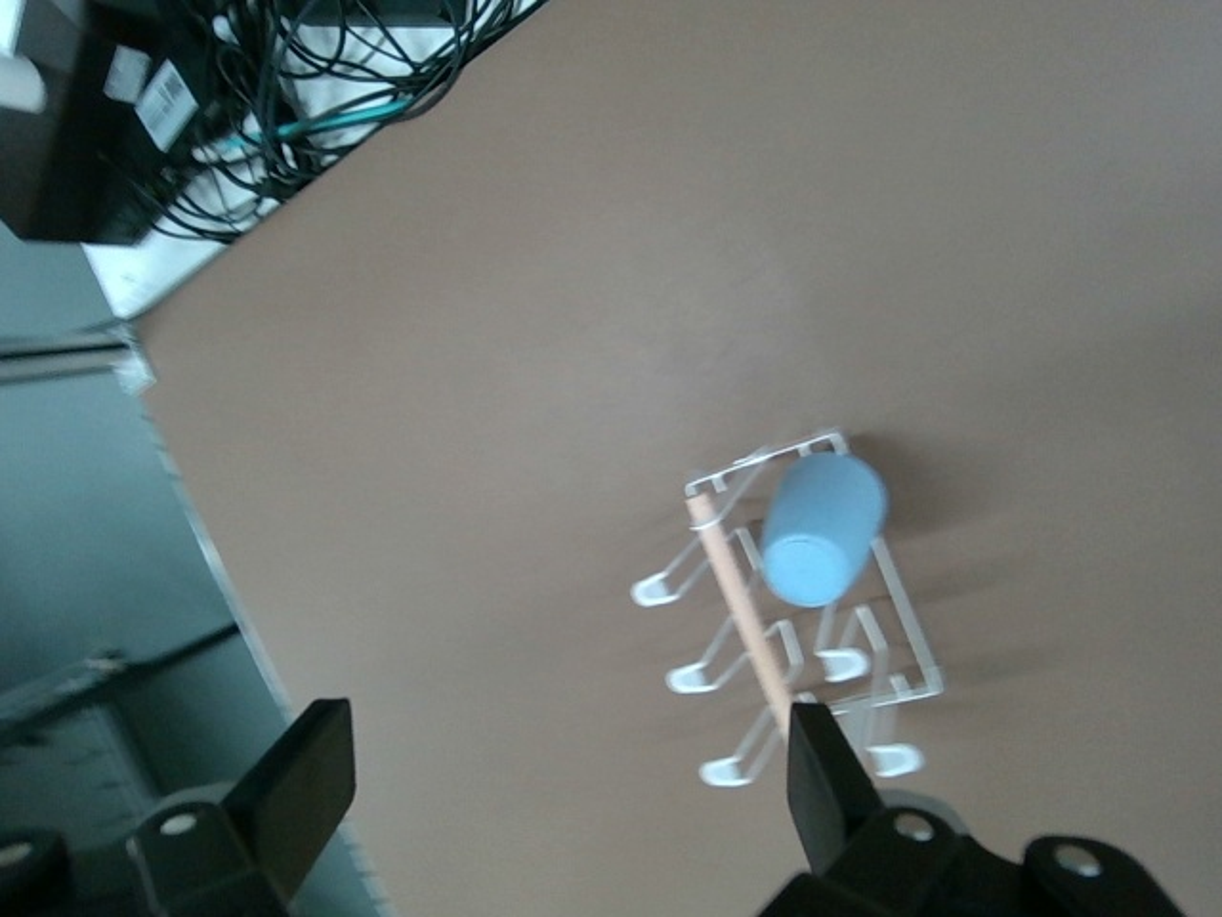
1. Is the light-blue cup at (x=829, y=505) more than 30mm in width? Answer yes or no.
yes
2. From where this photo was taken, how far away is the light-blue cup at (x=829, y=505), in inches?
18.4
